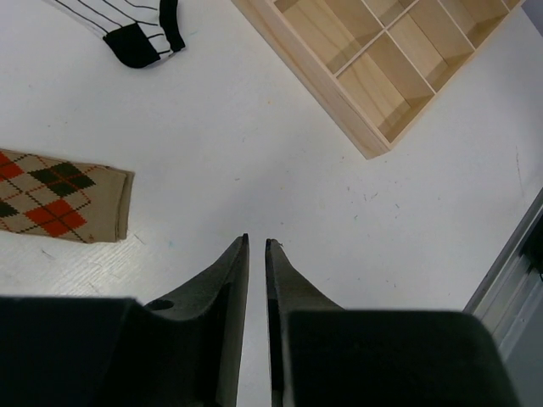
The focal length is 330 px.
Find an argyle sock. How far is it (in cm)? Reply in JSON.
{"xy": [63, 199], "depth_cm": 32.5}
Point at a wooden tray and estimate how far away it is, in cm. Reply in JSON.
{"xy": [374, 59], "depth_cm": 46.2}
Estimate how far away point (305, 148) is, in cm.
42.2
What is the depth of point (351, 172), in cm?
44.0
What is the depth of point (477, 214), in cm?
50.2
